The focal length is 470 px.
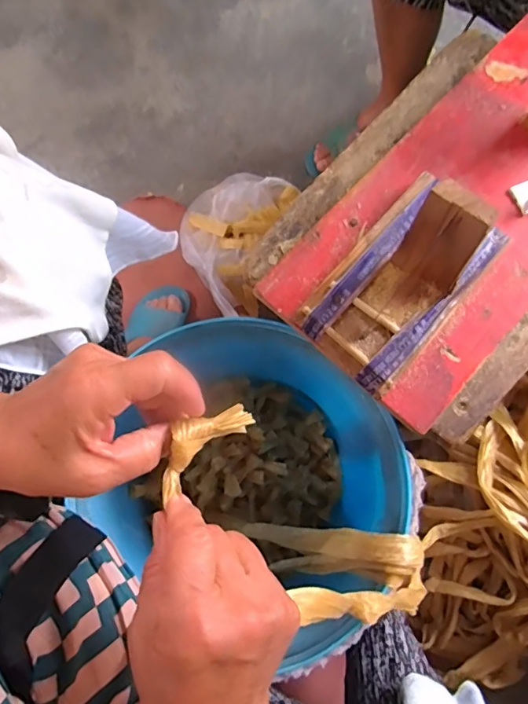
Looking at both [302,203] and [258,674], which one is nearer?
[258,674]

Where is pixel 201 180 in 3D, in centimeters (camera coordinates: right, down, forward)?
(-11.6, -31.8, 86.9)

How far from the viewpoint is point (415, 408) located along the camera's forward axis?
1.130 ft

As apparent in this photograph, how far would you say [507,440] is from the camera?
0.639m

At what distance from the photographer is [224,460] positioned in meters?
0.568

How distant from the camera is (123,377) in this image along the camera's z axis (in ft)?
0.786

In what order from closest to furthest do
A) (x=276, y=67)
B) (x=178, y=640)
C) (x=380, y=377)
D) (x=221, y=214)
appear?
(x=178, y=640)
(x=380, y=377)
(x=221, y=214)
(x=276, y=67)

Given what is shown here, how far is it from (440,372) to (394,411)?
0.047m

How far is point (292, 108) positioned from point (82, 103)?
1.369 feet

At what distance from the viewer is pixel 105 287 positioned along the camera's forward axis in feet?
1.655

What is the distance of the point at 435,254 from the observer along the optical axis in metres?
0.320

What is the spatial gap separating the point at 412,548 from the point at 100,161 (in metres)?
0.848

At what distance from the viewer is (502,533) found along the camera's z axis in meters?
0.622

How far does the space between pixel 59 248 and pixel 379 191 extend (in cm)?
28.8

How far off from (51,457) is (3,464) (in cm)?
3.0

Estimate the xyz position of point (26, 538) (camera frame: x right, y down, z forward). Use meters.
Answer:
(-0.163, 0.128, 0.323)

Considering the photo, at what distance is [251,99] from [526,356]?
2.658 ft

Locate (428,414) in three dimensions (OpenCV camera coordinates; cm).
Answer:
(12.1, 4.6, 34.4)

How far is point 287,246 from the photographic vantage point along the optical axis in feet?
1.264

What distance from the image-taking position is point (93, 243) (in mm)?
490

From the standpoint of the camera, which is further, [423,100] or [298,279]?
[423,100]

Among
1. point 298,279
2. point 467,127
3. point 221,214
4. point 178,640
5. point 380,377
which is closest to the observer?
point 178,640

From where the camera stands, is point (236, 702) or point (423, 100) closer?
point (236, 702)
